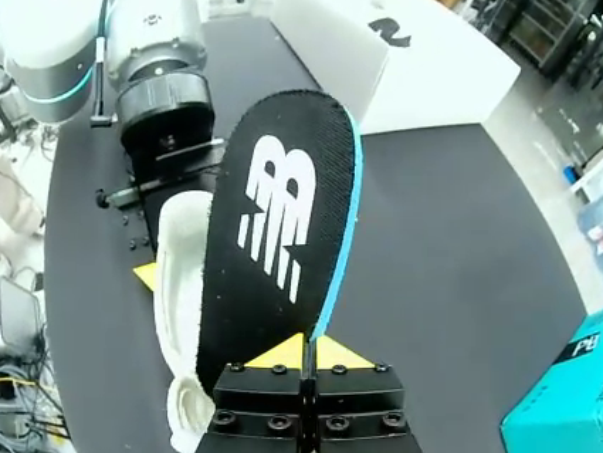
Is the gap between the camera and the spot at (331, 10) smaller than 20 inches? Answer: Yes
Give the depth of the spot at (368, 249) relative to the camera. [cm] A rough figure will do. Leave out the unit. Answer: 31
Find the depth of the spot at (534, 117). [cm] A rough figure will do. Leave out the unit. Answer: 228
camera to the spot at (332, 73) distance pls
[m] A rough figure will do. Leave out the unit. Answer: 0.38
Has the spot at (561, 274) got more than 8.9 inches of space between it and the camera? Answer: Yes
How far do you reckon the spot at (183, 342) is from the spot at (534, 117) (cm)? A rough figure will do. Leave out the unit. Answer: 348
